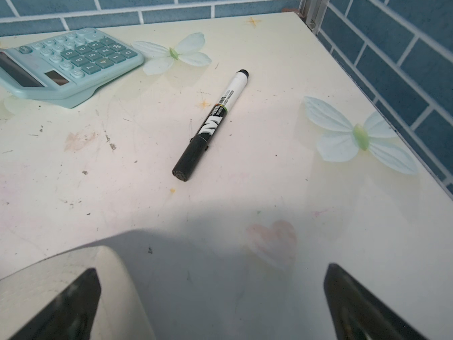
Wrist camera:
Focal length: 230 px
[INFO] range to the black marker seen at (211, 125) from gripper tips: 14.3 centimetres
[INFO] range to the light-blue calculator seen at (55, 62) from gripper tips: 27.5 centimetres
